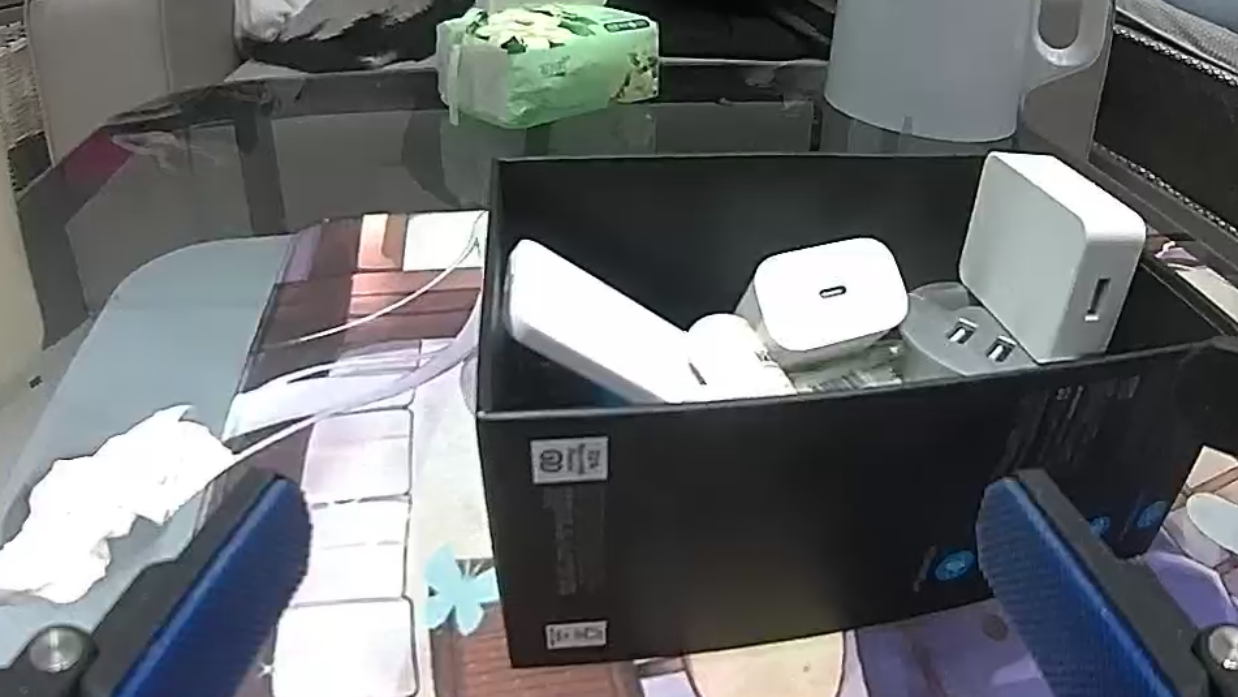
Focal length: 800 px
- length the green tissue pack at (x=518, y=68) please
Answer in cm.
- Approximately 14.2 cm.
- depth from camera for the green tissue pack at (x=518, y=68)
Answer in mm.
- Approximately 448 mm.
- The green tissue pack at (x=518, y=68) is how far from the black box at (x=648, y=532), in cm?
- Approximately 35.1 cm.
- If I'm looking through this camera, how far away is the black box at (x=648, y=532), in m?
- Approximately 0.141 m.
